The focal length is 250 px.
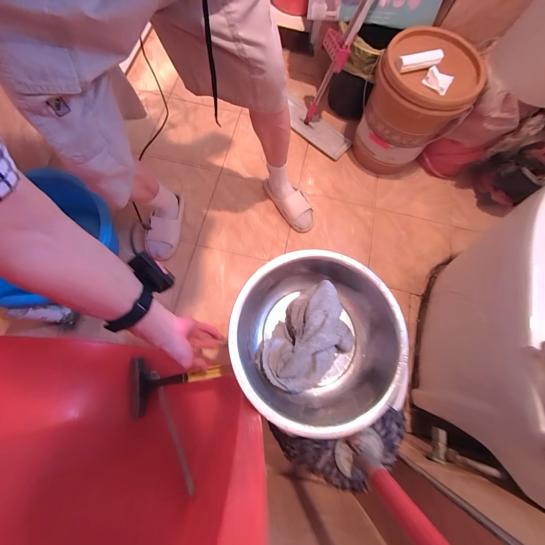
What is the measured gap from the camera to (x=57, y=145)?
1.222 feet

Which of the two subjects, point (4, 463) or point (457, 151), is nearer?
point (4, 463)

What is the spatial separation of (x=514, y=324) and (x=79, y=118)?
0.832 meters

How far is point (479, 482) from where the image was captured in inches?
17.70

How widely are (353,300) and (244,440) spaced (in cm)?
39.6

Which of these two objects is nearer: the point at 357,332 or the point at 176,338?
the point at 176,338

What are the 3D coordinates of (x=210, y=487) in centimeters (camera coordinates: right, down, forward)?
(-12.5, 43.5, 50.0)

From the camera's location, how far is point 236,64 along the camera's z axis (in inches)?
17.83

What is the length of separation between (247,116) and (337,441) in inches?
45.53

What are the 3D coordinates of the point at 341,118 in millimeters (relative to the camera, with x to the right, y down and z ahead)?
(301, -673, 1085)

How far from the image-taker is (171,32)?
0.454 metres

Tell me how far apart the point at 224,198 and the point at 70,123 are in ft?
1.973

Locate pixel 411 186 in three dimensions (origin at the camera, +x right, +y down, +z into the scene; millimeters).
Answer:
(588, -365, 1044)

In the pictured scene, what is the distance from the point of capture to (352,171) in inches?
40.38

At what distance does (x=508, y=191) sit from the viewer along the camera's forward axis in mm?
863

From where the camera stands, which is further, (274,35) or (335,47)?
(335,47)

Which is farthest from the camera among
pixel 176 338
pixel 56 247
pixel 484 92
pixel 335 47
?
pixel 335 47

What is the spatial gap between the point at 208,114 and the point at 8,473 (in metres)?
1.269

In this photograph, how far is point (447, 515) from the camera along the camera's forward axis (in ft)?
1.234

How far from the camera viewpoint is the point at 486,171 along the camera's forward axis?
3.141ft

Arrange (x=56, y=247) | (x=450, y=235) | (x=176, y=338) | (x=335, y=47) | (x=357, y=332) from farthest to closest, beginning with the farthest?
1. (x=450, y=235)
2. (x=335, y=47)
3. (x=357, y=332)
4. (x=176, y=338)
5. (x=56, y=247)

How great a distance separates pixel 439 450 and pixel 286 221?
0.762 m

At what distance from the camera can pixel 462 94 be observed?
28.06 inches
